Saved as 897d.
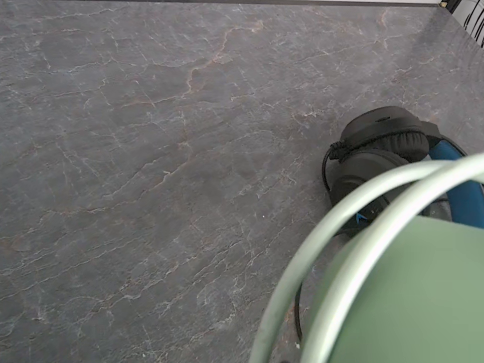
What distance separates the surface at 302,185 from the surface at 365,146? ~8.6 cm
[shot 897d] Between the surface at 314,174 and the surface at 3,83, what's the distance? ~33.2 cm
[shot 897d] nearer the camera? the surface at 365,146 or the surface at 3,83 the surface at 365,146
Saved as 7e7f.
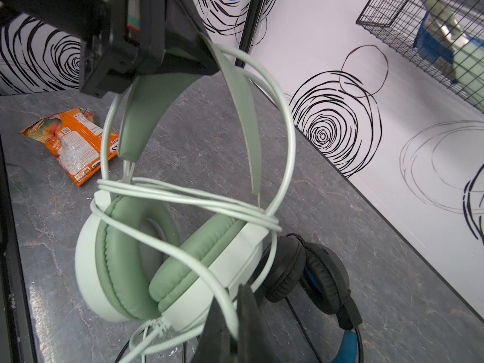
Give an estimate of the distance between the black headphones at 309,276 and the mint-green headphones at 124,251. ~30.5 cm
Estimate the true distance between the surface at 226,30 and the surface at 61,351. ~85.2 cm
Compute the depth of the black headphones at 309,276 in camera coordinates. ~35.2 cm
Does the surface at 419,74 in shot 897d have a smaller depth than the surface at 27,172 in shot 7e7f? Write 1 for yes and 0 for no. 0
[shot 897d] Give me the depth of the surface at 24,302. ~28.8 cm
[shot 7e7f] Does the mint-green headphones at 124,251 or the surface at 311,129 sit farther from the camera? the surface at 311,129
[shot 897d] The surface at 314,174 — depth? ~39.3 cm
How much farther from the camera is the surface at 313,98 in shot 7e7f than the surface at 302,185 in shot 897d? 28.7 cm
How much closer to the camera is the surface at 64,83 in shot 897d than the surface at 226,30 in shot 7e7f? 30.1 cm
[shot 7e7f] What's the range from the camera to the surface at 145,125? ~18.4 cm
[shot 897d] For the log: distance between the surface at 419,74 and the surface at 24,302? ~59.8 cm
